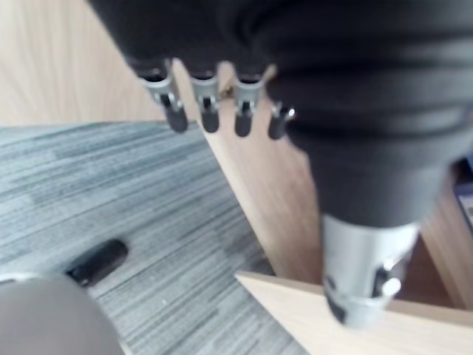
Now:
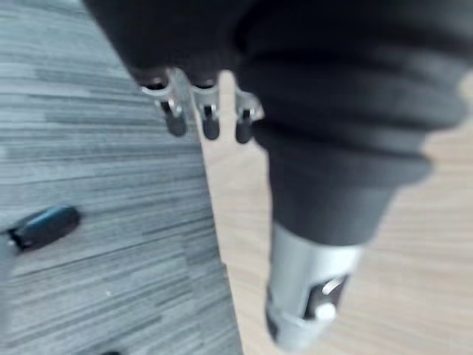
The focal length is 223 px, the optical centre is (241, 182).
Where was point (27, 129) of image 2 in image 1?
[42, 171]
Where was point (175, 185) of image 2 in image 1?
[193, 186]
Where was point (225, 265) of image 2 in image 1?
[261, 247]
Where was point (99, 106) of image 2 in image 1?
[100, 131]
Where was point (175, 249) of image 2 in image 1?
[211, 245]
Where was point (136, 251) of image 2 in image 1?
[177, 256]
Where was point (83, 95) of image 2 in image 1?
[83, 124]
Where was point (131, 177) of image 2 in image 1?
[150, 189]
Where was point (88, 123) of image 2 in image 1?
[96, 150]
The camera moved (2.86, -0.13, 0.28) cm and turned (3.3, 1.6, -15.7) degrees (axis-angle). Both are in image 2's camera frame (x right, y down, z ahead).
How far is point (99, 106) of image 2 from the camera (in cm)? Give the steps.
Same point in image 1: (100, 131)
Lens distortion: small
With the camera's turn undone = (100, 131) rotated by (-3.3, -1.6, 15.7) degrees = (111, 107)
Shift in x = 111 - 99 = 12 px
Pixels from centre = 111 - 241 = -130 px
Depth = (focal length × move right - pixels from centre × move ahead) / shift = (223 × 2.86 - (-130) × 0.28) / 12 = (637.78 - (-36.4)) / 12 = 674.18 / 12 = 56.2 cm
